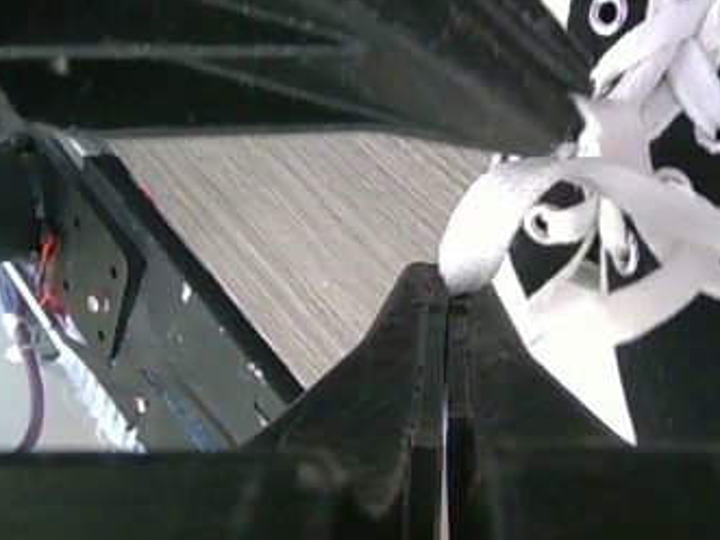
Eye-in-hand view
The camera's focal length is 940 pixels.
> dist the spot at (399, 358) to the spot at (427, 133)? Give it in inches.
Roughly 2 inches.
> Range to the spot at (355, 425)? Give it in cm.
Roughly 9 centimeters.
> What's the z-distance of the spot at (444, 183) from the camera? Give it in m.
Roughly 0.30 meters.
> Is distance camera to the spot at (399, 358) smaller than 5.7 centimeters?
No.
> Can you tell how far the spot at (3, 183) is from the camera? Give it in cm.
Roughly 48 centimeters.
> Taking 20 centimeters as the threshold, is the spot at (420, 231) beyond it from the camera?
Yes.
